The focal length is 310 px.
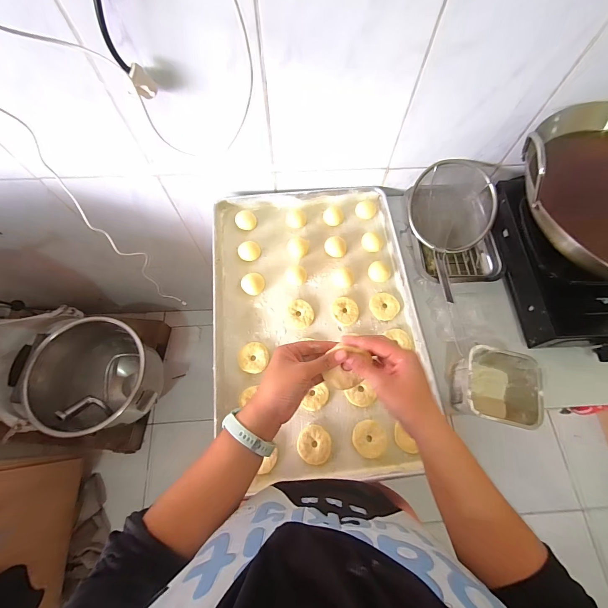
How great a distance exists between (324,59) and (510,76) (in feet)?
1.030

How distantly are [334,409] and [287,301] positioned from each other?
0.227 metres

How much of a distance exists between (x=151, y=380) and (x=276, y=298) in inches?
25.80

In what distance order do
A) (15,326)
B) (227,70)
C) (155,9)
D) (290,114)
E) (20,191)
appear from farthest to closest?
(15,326)
(20,191)
(290,114)
(227,70)
(155,9)

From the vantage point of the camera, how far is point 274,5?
0.399 metres

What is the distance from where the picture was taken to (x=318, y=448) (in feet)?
1.726

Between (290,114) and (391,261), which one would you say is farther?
(391,261)

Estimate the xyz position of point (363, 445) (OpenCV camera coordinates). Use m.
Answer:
(0.104, 0.246, 0.530)

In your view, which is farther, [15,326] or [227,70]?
[15,326]

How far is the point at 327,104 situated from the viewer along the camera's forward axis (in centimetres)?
55.4

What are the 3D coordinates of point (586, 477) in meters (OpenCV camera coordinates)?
(1.087, 0.670, 1.175)

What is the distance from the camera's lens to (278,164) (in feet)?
2.125

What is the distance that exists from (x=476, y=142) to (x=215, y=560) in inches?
30.79

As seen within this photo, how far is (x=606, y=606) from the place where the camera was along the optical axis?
967 millimetres

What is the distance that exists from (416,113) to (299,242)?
32.0 cm

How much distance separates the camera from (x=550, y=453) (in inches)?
44.70

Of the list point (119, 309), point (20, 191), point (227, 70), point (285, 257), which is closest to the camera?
point (227, 70)

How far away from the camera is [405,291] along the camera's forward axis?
633 mm

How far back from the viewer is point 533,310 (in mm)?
577

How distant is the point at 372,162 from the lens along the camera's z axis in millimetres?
669

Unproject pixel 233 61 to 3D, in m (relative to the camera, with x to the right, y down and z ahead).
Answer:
(-0.107, -0.365, 0.460)

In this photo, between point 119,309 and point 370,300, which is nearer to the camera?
point 370,300

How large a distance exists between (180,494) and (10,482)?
774mm
